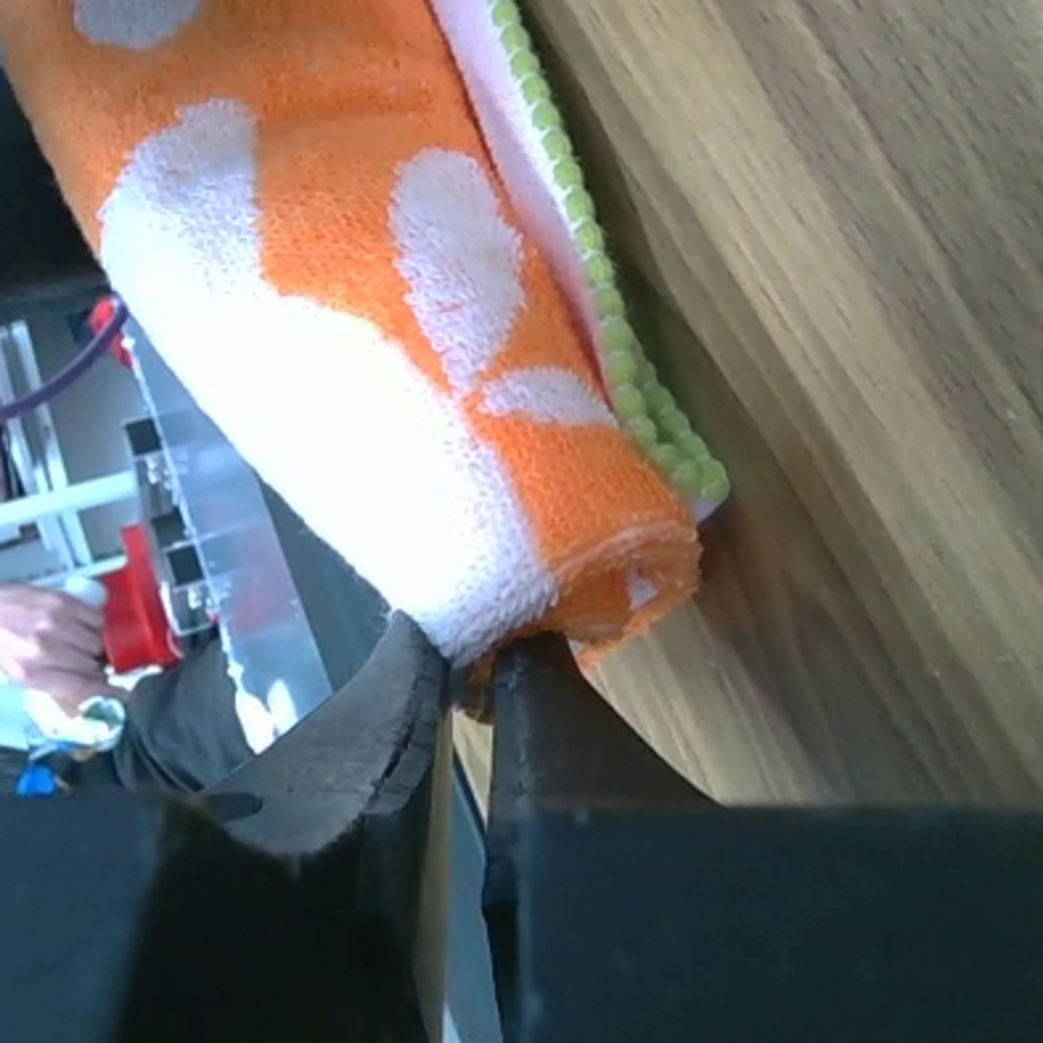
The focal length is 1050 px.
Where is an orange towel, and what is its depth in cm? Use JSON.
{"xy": [242, 96], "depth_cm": 13.4}
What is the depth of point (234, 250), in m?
0.129
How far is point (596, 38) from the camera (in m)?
0.131
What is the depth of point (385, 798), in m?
0.075
